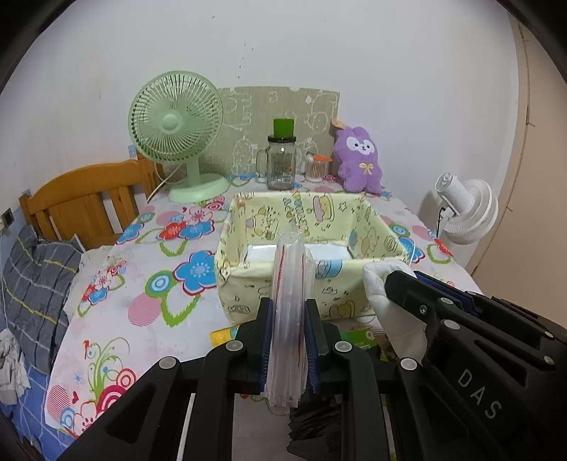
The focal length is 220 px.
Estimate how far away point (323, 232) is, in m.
0.344
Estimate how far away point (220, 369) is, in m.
0.063
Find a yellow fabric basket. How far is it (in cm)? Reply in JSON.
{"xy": [368, 220], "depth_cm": 28.8}
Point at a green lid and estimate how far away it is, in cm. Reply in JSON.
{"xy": [283, 128], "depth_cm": 47.9}
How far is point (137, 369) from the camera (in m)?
0.180
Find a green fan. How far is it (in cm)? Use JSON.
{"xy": [177, 124], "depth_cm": 34.9}
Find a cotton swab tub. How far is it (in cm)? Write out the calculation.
Location: (315, 168)
Endpoints: (305, 165), (329, 171)
Size in the image = sqrt((329 - 305)**2 + (171 - 165)**2) = 25 px
Actual size ~ 7.3 cm
Distance = focal length * actual size / size in the image = 220 * 7.3 / 25 = 64.2 cm
